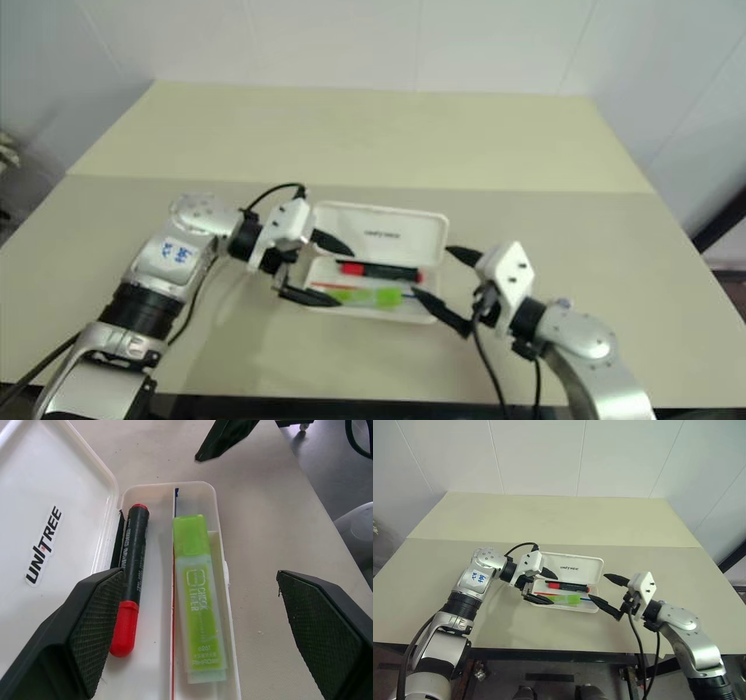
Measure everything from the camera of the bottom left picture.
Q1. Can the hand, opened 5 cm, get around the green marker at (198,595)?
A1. yep

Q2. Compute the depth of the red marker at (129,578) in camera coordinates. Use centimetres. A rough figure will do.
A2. 16 cm

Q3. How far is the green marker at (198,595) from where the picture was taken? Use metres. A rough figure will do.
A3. 0.15 m

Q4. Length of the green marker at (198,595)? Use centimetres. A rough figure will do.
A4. 11 cm

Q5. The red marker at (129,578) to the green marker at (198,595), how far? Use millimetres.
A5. 51 mm

